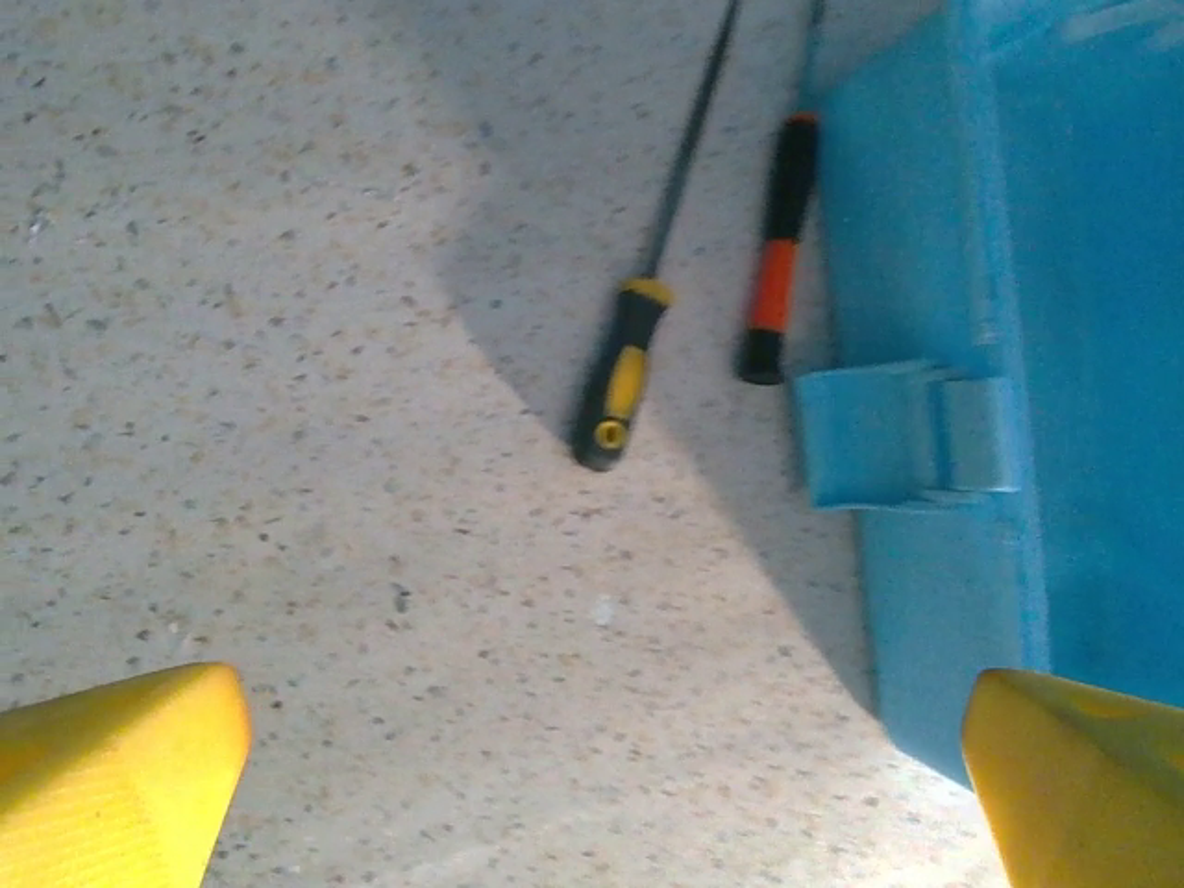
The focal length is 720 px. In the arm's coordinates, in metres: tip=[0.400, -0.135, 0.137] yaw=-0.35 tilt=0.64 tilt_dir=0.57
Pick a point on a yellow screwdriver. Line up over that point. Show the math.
Yellow screwdriver: at (620, 380)
Going straight down, the gripper lands at: (426, 573)
Gap right in the image: about 0.054 m
Gap up in the image: about 0.056 m
Image right, in the arm's axes = (cos(yaw), sin(yaw)) = (cos(-0.35), sin(-0.35)) = (0.939, -0.343)
Image up, in the arm's axes = (-sin(yaw), cos(yaw)) = (0.343, 0.939)
Move = gap right * image right + gap up * image up = 0.054 * (0.939, -0.343) + 0.056 * (0.343, 0.939) = (0.070, 0.034) m
New position = tip + move = (0.400, -0.135) + (0.070, 0.034) = (0.470, -0.101) m
Length of the move = sqrt(0.070^2 + 0.034^2) = 0.078 m
Lined up already (within 0.02 m)? 0.078 >= 0.02, so no
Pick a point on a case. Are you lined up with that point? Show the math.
Case: at (1035, 278)
Going straight down, the gripper lands at: (426, 573)
Gap right in the image: about 0.250 m
Gap up in the image: about 0.108 m
Image right, in the arm's axes = (cos(yaw), sin(yaw)) = (cos(-0.35), sin(-0.35)) = (0.939, -0.343)
Image up, in the arm's axes = (-sin(yaw), cos(yaw)) = (0.343, 0.939)
Move = gap right * image right + gap up * image up = 0.250 * (0.939, -0.343) + 0.108 * (0.343, 0.939) = (0.272, 0.016) m
New position = tip + move = (0.400, -0.135) + (0.272, 0.016) = (0.672, -0.119) m
Length of the move = sqrt(0.272^2 + 0.016^2) = 0.272 m
Lined up (within 0.02 m)? 0.272 >= 0.02, so no
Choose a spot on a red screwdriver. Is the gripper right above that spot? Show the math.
Red screwdriver: at (777, 259)
Going straight down, the gripper lands at: (426, 573)
Gap right in the image: about 0.115 m
Gap up in the image: about 0.101 m
Image right, in the arm's axes = (cos(yaw), sin(yaw)) = (cos(-0.35), sin(-0.35)) = (0.939, -0.343)
Image up, in the arm's axes = (-sin(yaw), cos(yaw)) = (0.343, 0.939)
Move = gap right * image right + gap up * image up = 0.115 * (0.939, -0.343) + 0.101 * (0.343, 0.939) = (0.143, 0.055) m
New position = tip + move = (0.400, -0.135) + (0.143, 0.055) = (0.543, -0.080) m
Length of the move = sqrt(0.143^2 + 0.055^2) = 0.153 m
Lined up (within 0.02 m)? 0.153 >= 0.02, so no
